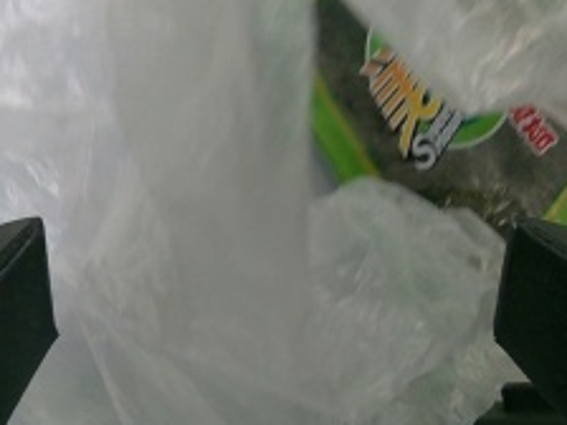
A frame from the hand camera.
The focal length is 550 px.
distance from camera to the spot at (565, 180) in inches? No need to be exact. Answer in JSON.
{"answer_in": 7}
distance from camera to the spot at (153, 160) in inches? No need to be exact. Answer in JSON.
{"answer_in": 5}
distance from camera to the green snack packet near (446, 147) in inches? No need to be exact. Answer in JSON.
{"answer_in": 6}
